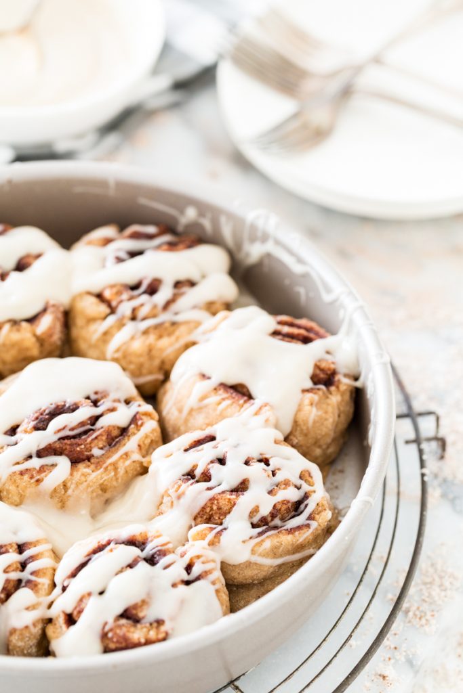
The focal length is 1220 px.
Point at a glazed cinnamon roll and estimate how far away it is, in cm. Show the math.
Pixel: (264, 377)
Endpoints: (173, 370), (353, 388)
Span in the image = √((353 − 173)² + (388 − 370)²) = 181 px
True span ≈ 7.0 cm
Depth = focal length × true span ÷ span in the image = 1220 × 7.0 ÷ 181 = 47.2 cm
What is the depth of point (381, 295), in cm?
58.3
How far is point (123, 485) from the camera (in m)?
0.450
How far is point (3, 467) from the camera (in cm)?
43.9
